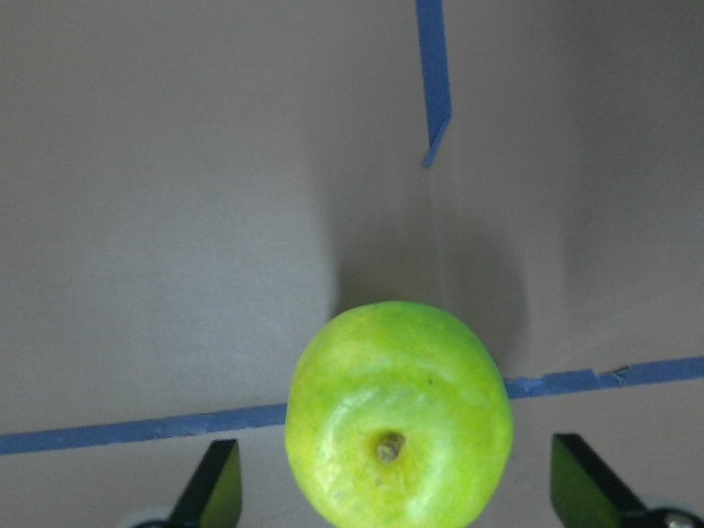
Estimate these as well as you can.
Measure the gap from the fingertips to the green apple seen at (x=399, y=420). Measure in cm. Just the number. 0.9
